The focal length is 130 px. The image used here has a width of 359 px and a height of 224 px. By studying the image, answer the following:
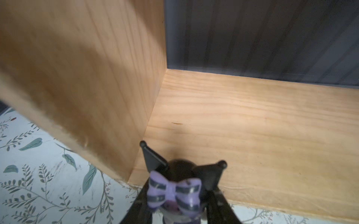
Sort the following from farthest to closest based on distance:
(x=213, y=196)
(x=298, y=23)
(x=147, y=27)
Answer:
(x=298, y=23) → (x=147, y=27) → (x=213, y=196)

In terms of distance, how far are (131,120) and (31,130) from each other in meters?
0.260

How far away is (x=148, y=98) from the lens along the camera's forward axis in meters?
0.162

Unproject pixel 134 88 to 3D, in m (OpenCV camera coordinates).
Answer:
(-0.043, -0.020, 0.120)

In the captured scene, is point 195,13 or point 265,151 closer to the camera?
point 265,151

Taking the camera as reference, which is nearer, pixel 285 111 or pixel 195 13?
pixel 285 111

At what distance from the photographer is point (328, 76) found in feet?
1.178

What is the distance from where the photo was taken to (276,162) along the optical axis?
5.71 inches

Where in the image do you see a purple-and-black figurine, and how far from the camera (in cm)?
[173, 190], 6.6 cm

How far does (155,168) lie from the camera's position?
0.087 meters

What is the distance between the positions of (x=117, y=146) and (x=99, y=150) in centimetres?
2.1

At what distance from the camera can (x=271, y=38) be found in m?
0.302

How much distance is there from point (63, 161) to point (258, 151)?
291mm

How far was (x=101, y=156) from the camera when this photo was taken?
0.084 m

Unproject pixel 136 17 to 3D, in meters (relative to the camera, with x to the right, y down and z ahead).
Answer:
(-0.037, -0.075, 0.107)

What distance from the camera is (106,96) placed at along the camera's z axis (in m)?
0.081

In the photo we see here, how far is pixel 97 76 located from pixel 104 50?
0.050 ft

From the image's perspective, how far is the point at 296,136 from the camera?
6.57 inches
